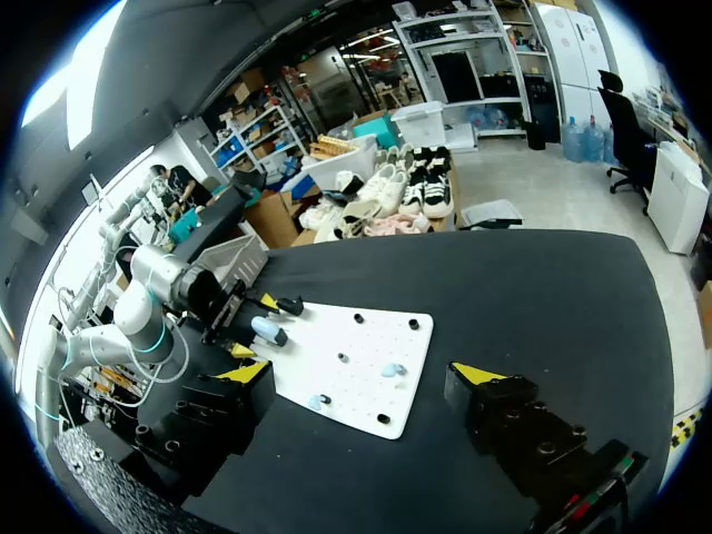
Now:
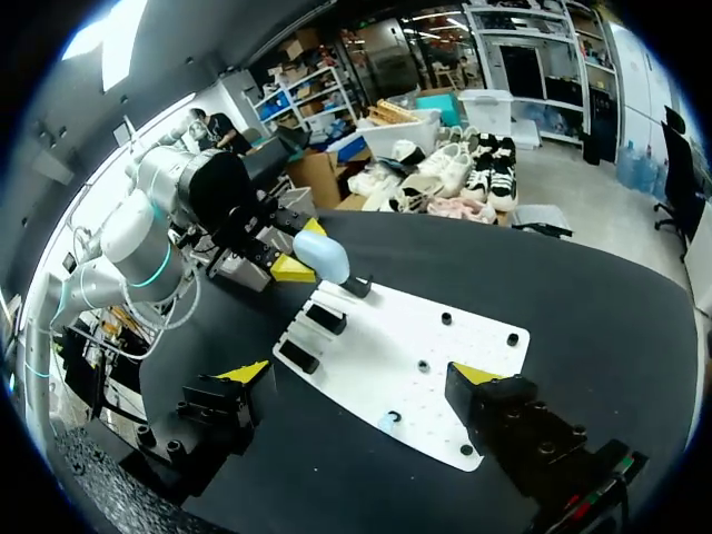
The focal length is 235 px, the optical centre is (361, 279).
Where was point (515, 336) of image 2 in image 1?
[414, 321]
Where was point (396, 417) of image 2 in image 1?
[325, 399]
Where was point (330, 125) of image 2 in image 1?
[284, 163]
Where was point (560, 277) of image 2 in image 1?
[465, 264]
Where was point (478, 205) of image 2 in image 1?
[412, 217]
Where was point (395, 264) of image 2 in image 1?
[324, 284]
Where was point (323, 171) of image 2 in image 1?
[278, 212]
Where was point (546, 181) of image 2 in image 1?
[493, 178]
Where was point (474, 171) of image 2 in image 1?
[408, 187]
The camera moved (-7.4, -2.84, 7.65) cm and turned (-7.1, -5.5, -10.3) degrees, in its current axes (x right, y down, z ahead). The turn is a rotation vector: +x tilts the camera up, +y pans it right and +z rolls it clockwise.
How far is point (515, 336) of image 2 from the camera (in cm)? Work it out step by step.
Same point in image 1: (414, 321)
Lens distortion: too large to triangulate
Estimated depth ≈ 19.9 cm
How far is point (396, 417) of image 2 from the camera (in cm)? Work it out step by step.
Same point in image 1: (325, 399)
Lens distortion: too large to triangulate
Estimated depth ≈ 19.5 cm
